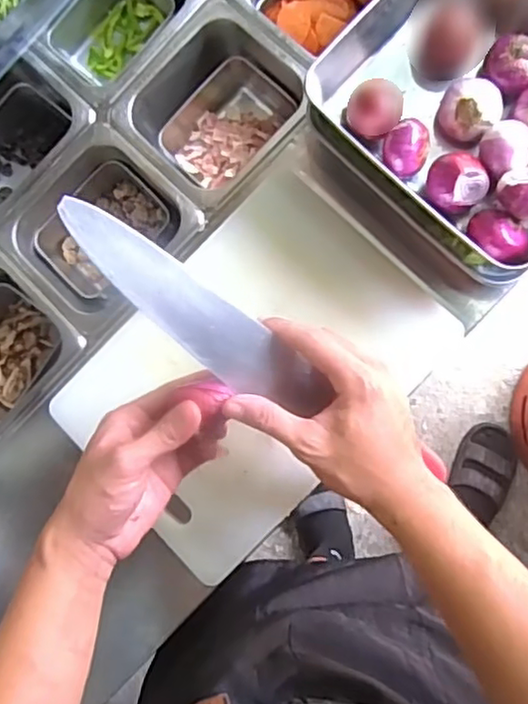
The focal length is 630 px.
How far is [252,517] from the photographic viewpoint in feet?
2.014

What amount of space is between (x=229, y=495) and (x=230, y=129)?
0.407m

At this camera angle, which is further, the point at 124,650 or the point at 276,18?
the point at 276,18

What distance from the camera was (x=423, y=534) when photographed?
1.352ft

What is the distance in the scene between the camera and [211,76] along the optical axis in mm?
691

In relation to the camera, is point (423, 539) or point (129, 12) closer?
point (423, 539)

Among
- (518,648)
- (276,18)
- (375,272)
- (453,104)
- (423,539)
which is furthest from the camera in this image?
(276,18)

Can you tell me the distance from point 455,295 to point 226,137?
1.029 ft

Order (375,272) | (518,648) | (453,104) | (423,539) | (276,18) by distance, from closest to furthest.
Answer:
(518,648) → (423,539) → (453,104) → (375,272) → (276,18)

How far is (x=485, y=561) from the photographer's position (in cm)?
40.0

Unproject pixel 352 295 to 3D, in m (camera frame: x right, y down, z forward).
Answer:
(0.084, -0.055, 0.611)

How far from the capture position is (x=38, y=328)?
2.383ft

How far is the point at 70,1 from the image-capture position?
0.684 meters

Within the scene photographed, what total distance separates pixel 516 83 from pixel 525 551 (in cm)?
106.0

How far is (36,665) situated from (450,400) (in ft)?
3.684

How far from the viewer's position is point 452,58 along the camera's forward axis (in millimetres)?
568

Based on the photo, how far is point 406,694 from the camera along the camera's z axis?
516 millimetres

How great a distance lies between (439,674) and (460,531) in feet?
0.698

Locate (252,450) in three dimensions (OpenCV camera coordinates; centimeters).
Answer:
(-1.2, 9.5, 61.2)

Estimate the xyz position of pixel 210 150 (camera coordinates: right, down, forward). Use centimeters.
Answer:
(-6.3, -23.5, 72.4)

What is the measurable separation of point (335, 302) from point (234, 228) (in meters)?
0.124

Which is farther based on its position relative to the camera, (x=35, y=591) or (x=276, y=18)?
(x=276, y=18)

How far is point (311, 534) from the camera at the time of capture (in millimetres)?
1327
